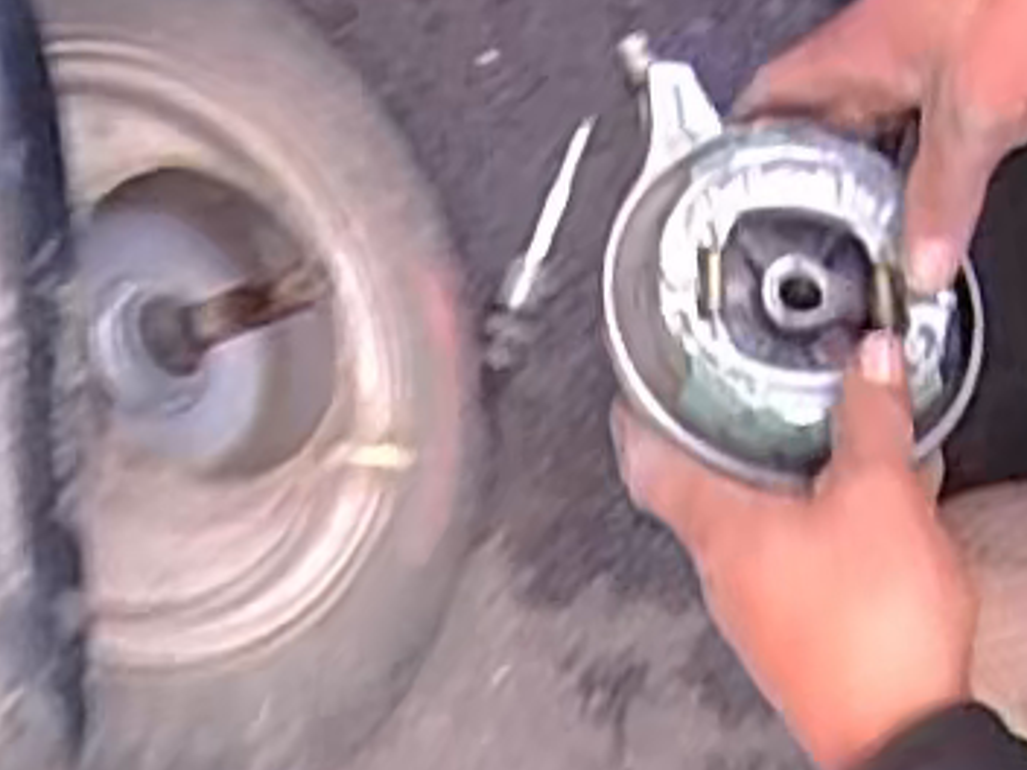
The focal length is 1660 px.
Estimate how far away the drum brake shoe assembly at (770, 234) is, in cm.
54.9
